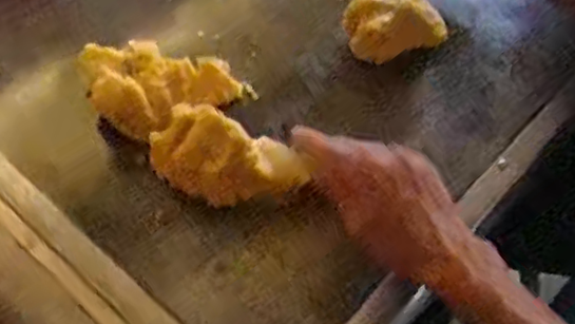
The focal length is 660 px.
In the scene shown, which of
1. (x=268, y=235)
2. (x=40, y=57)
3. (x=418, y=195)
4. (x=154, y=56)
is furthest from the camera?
(x=40, y=57)

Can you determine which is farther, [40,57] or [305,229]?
[40,57]

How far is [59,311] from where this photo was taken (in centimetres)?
47.5

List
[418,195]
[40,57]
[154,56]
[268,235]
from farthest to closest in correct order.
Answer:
[40,57]
[154,56]
[268,235]
[418,195]

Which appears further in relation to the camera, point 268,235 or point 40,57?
point 40,57

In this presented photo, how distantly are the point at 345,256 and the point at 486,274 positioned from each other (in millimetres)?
101

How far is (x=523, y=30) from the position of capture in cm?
64.6

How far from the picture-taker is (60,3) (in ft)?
2.452

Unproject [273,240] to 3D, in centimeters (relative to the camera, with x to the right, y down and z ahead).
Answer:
(-1.0, 5.9, 50.2)

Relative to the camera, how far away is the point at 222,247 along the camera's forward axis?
505 mm

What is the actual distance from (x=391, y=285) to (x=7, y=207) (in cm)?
30.2

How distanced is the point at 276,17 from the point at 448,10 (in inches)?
8.14

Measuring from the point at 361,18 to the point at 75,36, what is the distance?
347mm

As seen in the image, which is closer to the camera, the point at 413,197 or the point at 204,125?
the point at 413,197

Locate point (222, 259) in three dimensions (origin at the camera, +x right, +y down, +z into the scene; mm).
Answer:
(-50, 74, 503)

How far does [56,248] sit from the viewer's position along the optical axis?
50.2 centimetres

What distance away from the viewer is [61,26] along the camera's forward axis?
29.42 inches

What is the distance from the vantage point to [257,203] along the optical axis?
0.511 m

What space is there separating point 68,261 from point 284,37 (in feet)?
1.373

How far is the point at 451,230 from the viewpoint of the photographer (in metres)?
0.454

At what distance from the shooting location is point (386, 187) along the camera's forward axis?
0.465m

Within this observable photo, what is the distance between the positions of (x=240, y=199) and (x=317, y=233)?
6.5 cm

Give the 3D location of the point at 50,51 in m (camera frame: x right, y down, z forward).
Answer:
(-0.268, -0.125, 0.748)
